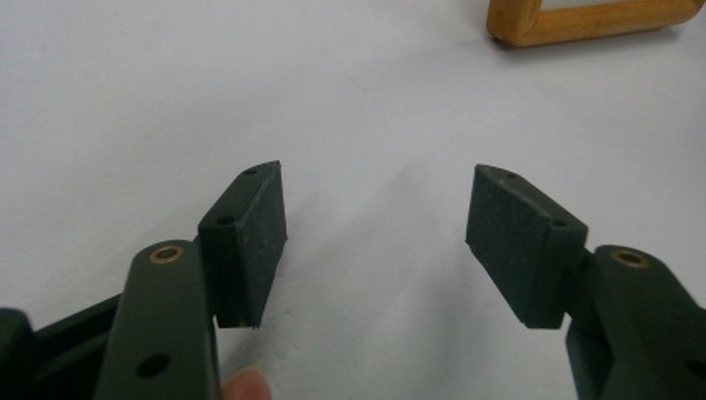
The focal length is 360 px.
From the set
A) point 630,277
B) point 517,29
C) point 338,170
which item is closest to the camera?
point 630,277

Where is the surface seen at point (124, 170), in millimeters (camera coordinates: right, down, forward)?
(-75, -10, 118)

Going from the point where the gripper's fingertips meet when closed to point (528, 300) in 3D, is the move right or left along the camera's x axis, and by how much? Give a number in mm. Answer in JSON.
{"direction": "right", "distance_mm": 32}

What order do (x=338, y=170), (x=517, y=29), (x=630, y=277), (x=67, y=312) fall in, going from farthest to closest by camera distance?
1. (x=517, y=29)
2. (x=338, y=170)
3. (x=67, y=312)
4. (x=630, y=277)

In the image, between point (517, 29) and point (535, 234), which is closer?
point (535, 234)

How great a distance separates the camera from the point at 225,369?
0.093 meters

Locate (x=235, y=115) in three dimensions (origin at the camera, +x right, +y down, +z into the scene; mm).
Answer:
(-44, -31, 134)

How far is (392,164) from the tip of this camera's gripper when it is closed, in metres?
0.031

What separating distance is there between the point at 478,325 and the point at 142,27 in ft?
0.560

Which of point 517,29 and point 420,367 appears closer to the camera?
point 420,367

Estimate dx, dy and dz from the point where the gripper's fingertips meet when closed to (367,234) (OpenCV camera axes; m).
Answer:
(0.000, 0.016, 0.014)

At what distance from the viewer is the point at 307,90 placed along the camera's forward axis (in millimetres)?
145

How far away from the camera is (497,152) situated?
146 mm

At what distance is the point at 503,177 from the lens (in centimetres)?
8.9

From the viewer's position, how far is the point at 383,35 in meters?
0.167

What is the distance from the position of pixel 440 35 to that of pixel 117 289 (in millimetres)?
167

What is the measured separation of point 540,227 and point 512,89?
0.377 feet

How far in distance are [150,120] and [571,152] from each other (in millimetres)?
167

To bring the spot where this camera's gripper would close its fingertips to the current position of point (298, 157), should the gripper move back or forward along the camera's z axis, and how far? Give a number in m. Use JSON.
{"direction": "forward", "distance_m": 0.023}

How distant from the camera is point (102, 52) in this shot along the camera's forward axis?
0.453 feet

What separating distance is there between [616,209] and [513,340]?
0.074m

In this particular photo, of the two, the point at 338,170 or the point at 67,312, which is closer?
the point at 67,312

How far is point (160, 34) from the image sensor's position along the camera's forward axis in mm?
147

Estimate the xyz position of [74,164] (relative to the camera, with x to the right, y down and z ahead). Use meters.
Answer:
(-0.091, -0.012, 0.116)

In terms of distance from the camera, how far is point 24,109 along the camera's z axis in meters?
0.123

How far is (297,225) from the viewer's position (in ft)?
0.389

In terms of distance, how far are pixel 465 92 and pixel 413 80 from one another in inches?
0.93
